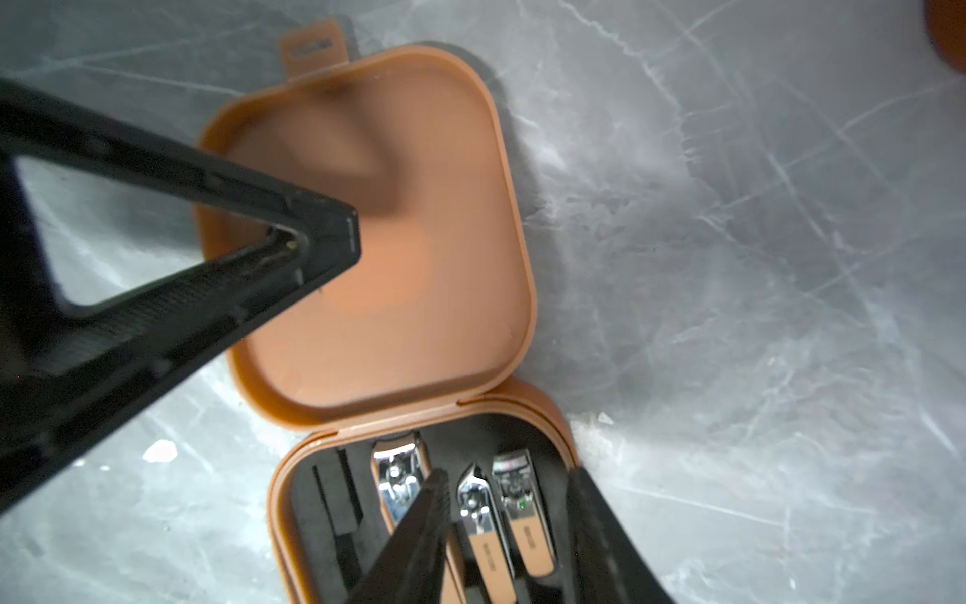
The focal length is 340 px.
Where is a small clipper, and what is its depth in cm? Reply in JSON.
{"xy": [514, 474], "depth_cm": 11.3}
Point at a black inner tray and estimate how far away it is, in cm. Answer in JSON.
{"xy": [464, 441], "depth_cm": 11.6}
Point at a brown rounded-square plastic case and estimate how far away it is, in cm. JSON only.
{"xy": [397, 351], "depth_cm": 12.0}
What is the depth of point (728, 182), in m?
0.116
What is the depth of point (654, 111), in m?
0.114
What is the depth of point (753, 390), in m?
0.125
